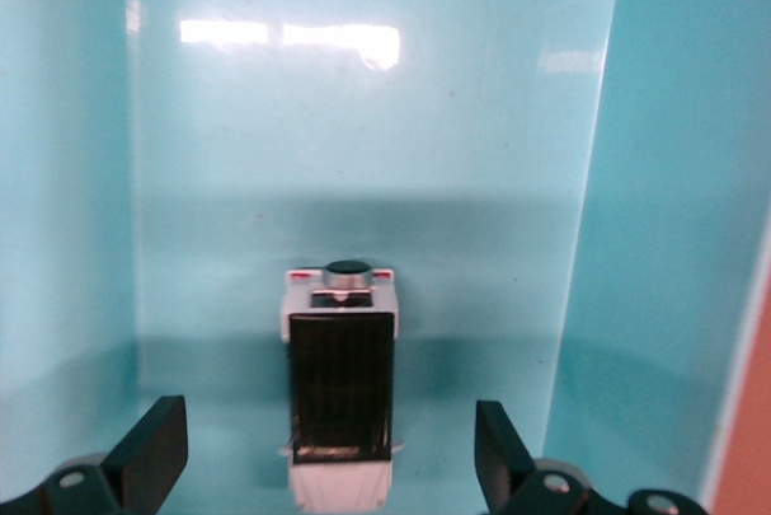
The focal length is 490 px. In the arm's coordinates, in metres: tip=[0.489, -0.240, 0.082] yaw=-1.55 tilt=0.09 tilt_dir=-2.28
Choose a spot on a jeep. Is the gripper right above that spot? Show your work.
Jeep: pixel (341, 398)
Where the gripper would land: (333, 361)
Gap right in the image ≈ 0.003 m
Gap up in the image ≈ -0.017 m
Image right, in the arm's axes = (cos(yaw), sin(yaw)) = (cos(-1.55), sin(-1.55)) = (0.021, -1.000)
Image up, in the arm's axes = (-sin(yaw), cos(yaw)) = (1.000, 0.021)
Move = gap right × image right + gap up × image up = 0.003 × (0.021, -1.000) + (-0.017) × (1.000, 0.021) = (-0.017, -0.003) m
Goal = tip + move = (0.489, -0.240) + (-0.017, -0.003) = (0.472, -0.243) m
Distance to move = √((-0.017)² + (-0.003)²) = 0.017 m
Lined up (within 0.02 m)? 0.017 < 0.02, so yes
